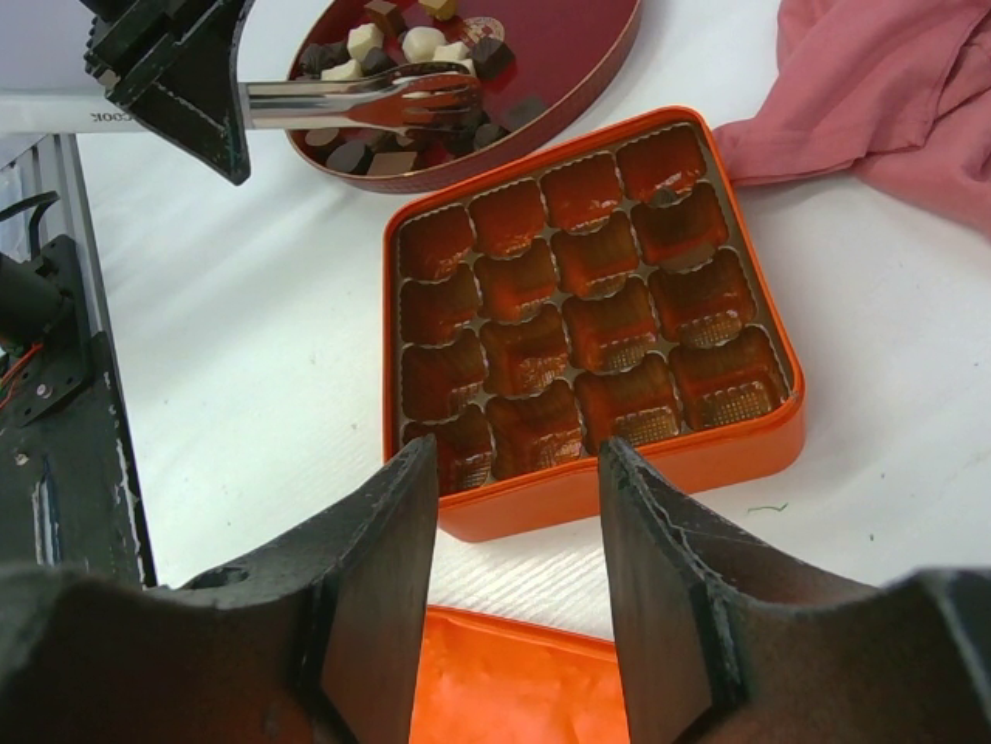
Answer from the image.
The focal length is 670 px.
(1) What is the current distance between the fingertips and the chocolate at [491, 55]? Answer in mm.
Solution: Around 415 millimeters, I'd say.
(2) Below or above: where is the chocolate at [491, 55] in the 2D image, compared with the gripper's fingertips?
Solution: In the 2D image, the chocolate at [491, 55] is above the gripper's fingertips.
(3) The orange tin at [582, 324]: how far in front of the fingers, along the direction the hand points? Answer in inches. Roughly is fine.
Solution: Still 6 inches.
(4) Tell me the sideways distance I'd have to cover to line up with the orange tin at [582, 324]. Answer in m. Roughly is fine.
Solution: My estimate is 0.03 meters to the right.
